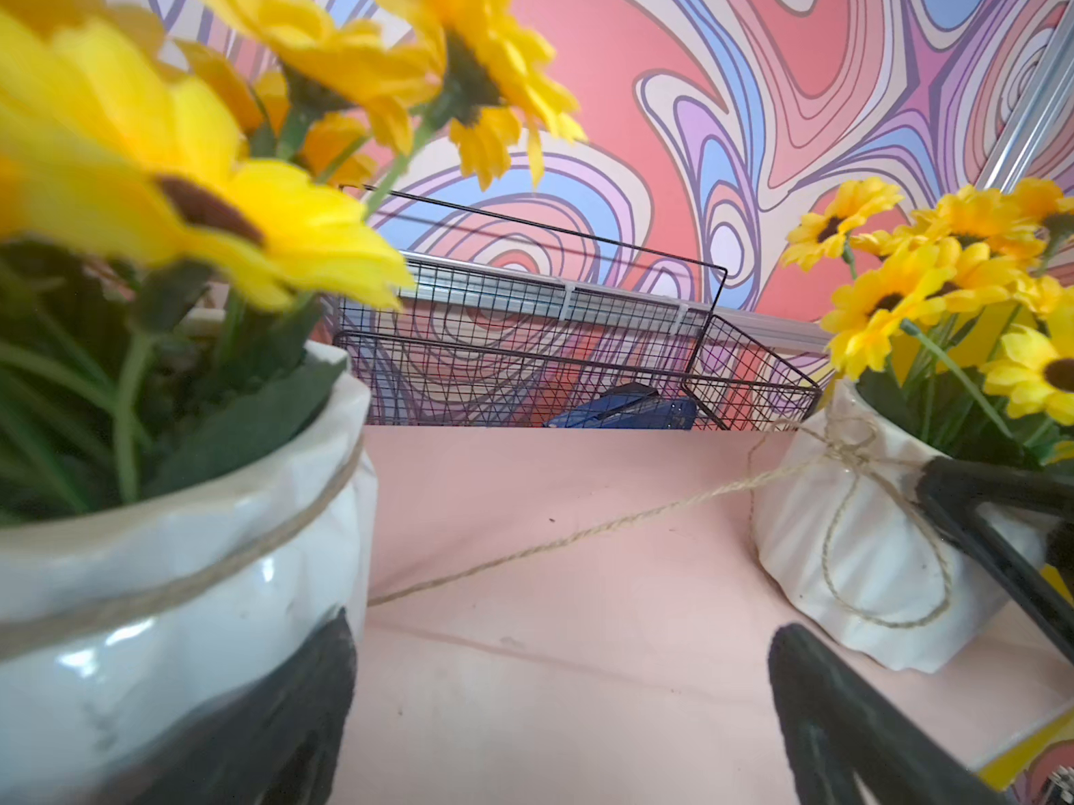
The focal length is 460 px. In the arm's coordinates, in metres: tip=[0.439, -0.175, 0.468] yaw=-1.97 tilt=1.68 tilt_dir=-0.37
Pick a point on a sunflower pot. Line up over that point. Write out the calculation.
Sunflower pot: pixel (34, 726)
Going straight down, the gripper lands at: (510, 799)
Offset right in the picture ≈ -0.069 m
Offset up in the picture ≈ -0.032 m (measured parallel to the ground, though from here the point appears above the landing spot)
Picture right, in the arm's axes = (cos(yaw), sin(yaw)) = (cos(-1.97), sin(-1.97)) = (-0.389, -0.921)
Picture up, in the arm's axes = (-sin(yaw), cos(yaw)) = (0.921, -0.389)
Move = offset right × picture right + offset up × picture up = -0.069 × (-0.389, -0.921) + (-0.032) × (0.921, -0.389) = (-0.003, 0.076) m
Goal = tip + move = (0.439, -0.175) + (-0.003, 0.076) = (0.436, -0.099) m
Length of the move = √((-0.003)² + 0.076²) = 0.076 m
Already lined up (within 0.02 m)? 0.076 ≥ 0.02, so no
